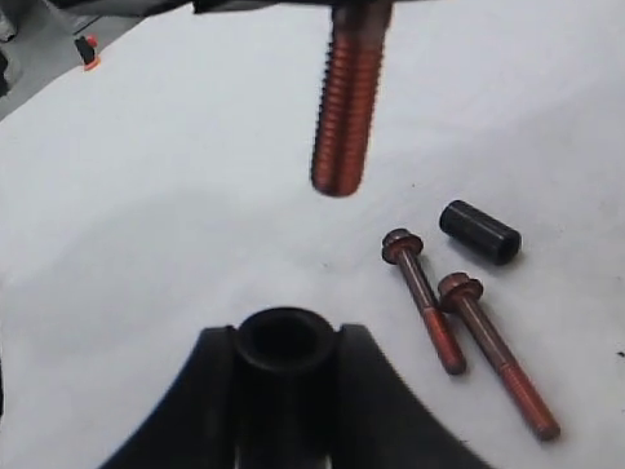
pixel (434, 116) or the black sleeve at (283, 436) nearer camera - The black sleeve at (283, 436)
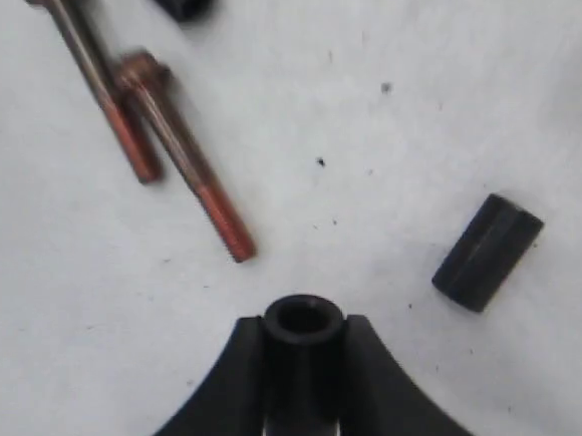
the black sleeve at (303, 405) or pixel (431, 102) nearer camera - The black sleeve at (303, 405)
